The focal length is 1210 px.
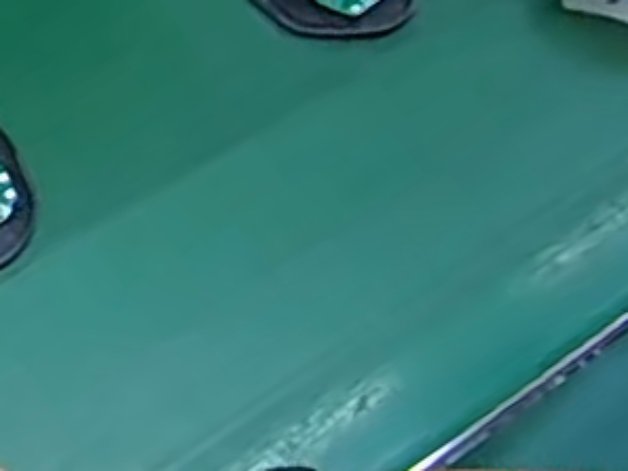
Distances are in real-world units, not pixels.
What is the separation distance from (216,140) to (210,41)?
1.93 inches

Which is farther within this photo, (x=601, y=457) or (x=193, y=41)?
(x=193, y=41)

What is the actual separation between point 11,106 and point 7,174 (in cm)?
17.6

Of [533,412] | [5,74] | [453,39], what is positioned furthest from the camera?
[5,74]

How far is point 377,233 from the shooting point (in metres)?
0.558

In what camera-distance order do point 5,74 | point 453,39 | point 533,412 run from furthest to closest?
point 5,74, point 453,39, point 533,412

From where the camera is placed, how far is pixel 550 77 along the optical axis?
21.51 inches

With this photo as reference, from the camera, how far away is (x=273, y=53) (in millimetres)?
561

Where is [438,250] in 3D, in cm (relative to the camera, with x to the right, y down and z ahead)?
(5.4, 0.6, 55.3)

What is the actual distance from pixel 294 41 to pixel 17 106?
175mm

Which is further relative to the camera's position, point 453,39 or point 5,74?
point 5,74

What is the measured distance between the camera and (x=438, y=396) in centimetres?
55.5

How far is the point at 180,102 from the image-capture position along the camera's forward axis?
0.600m

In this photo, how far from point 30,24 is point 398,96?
0.697 ft

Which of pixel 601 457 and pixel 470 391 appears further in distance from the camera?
pixel 470 391

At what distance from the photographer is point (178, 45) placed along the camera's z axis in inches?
23.26

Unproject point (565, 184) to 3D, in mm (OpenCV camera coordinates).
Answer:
(105, -22, 534)

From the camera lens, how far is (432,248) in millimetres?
554

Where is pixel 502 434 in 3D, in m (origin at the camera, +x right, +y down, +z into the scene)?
(0.071, 0.076, 0.491)

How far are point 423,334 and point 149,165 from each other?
166 millimetres

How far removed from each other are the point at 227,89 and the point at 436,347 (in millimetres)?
154

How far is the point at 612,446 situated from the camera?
0.493 m

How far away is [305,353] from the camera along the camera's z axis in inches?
21.24
